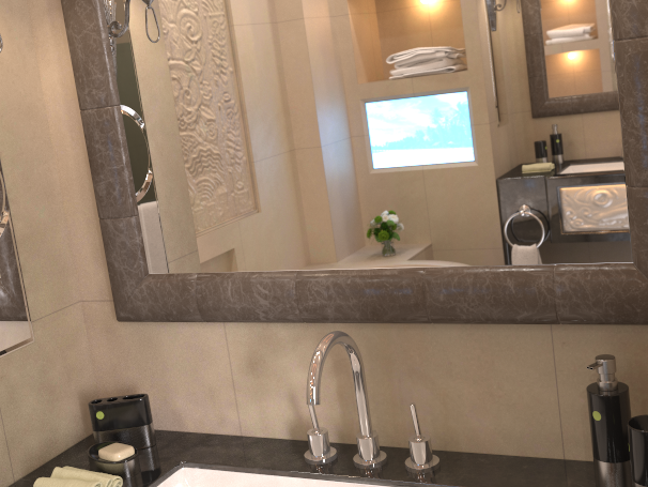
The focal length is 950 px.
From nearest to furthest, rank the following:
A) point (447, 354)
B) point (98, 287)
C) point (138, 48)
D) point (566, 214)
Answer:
point (566, 214) < point (447, 354) < point (138, 48) < point (98, 287)

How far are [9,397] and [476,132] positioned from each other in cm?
102

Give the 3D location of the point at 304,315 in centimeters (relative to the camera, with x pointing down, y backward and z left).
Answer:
(13, -174, 4)

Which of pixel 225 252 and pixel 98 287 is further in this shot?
pixel 98 287

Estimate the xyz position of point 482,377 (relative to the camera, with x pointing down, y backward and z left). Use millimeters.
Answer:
(231, -1656, -274)

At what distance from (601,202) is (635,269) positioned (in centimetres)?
11

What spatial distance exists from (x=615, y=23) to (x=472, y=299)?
0.49 meters

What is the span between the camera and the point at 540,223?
1.53m

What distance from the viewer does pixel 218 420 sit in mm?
1931

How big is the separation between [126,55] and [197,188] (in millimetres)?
291

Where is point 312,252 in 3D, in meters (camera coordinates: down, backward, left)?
(0.02, -1.72, 0.02)

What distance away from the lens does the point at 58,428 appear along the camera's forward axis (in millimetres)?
1948

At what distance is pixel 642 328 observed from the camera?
152 cm

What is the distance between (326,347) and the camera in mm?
1553

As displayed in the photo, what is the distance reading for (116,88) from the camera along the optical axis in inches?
71.9

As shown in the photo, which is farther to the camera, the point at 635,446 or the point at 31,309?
the point at 31,309

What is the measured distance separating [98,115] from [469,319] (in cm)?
82

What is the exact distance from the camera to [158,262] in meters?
1.88

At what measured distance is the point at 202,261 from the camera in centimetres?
183

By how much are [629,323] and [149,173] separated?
3.03 feet

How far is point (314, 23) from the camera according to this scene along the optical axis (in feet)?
5.30

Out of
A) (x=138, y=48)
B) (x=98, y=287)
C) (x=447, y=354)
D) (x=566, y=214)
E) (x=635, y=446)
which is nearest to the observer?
(x=635, y=446)
